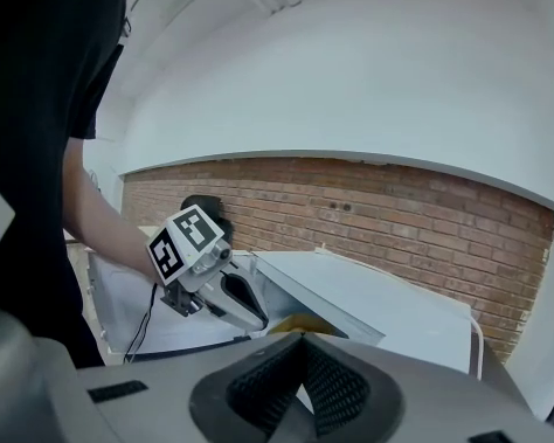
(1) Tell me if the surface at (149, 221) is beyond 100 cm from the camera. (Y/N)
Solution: Y.
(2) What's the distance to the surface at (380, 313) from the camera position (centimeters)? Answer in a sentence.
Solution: The surface at (380, 313) is at a depth of 18.9 cm.
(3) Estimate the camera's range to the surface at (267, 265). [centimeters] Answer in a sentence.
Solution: The surface at (267, 265) is at a depth of 38.2 cm.
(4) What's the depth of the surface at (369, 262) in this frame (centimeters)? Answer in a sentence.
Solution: The surface at (369, 262) appears at a camera distance of 71.4 cm.
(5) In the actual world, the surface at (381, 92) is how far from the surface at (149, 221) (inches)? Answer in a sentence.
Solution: The 3D distance between the surface at (381, 92) and the surface at (149, 221) comes to 106.4 in.
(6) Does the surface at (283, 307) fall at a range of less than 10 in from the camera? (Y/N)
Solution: N.
